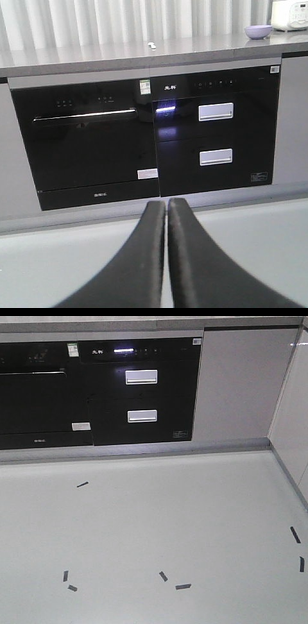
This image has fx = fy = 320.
What is the distance between the camera and the dark oven fronts @ (89, 147), in centimeters? Return JSON.
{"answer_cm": 149}
distance from camera to the surface at (47, 141), in centimeters? Return JSON.
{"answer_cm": 145}
320 cm — is the surface at (250, 126) closer than that to the camera? Return JSON.
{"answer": true}
Report the depth value at the surface at (143, 69). Measure in centimeters. Return JSON.
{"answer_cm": 135}
Please compute the straight-line distance between the surface at (84, 278) and the dark oven fronts @ (89, 147). Measure in centimeters. Return JSON.
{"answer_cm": 55}
what is distance of the surface at (95, 250) to the camera
Measure in centimeters. Return JSON.
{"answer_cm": 149}
